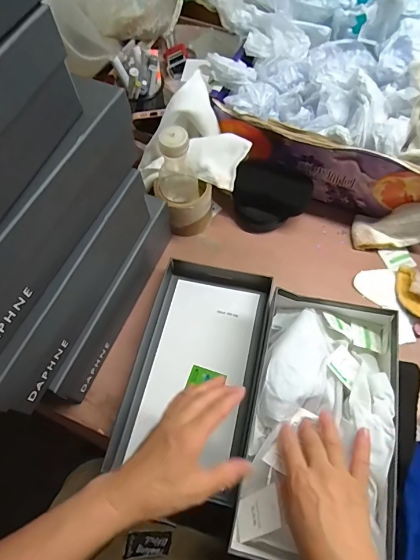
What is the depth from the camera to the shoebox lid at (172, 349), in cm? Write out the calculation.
Opposite edges: (238, 271), (202, 464)
Physical size across the line of sight ≈ 27.2 cm
Size in the image = √((238 - 202)² + (464 - 271)²) = 196 px
Focal length ≈ 380 px
Depth = focal length · physical size / size in the image = 380 · 27.2 / 196 = 52.7 cm
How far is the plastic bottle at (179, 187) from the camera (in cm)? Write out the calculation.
Opposite edges: (159, 132), (203, 230)
Physical size across the line of sight ≈ 16.1 cm
Size in the image = √((203 - 159)² + (230 - 132)²) = 107 px
Depth = focal length · physical size / size in the image = 380 · 16.1 / 107 = 57.2 cm
